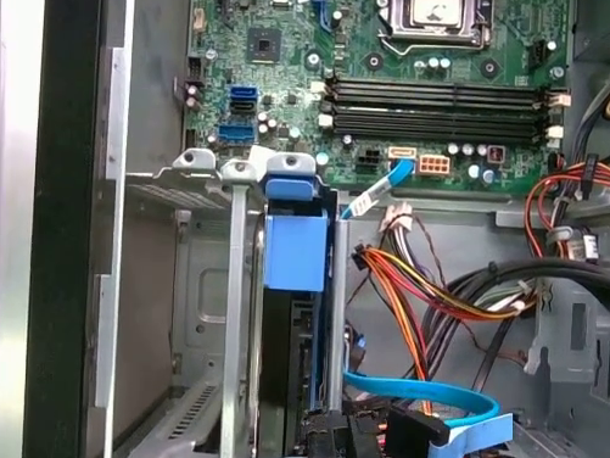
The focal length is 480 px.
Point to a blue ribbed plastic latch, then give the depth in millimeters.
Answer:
(292, 246), 175 millimeters

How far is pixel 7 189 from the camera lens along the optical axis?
340mm

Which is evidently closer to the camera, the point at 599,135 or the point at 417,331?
the point at 417,331

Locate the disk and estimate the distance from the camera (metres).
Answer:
(305, 355), 0.177 metres

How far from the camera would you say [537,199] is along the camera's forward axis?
32.4 cm

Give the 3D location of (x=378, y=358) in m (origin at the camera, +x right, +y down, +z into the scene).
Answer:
(0.050, 0.089, 0.326)

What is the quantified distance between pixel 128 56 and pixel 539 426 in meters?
0.325

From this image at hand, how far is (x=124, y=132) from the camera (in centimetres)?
16.8

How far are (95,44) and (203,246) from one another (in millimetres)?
187

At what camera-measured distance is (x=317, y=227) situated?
0.175 meters

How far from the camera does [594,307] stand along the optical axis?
10.60 inches

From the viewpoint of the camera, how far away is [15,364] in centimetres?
33.4

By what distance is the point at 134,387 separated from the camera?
24.0cm

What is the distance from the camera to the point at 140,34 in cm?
24.8

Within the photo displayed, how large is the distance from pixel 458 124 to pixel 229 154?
15.1 cm

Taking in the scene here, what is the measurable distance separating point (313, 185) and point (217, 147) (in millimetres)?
159

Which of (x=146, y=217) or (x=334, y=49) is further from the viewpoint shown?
(x=334, y=49)

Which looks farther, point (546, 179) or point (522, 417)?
point (522, 417)

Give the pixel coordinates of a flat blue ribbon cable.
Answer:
[434, 391]

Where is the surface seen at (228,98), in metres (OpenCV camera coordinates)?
(-0.051, -0.086, 0.323)
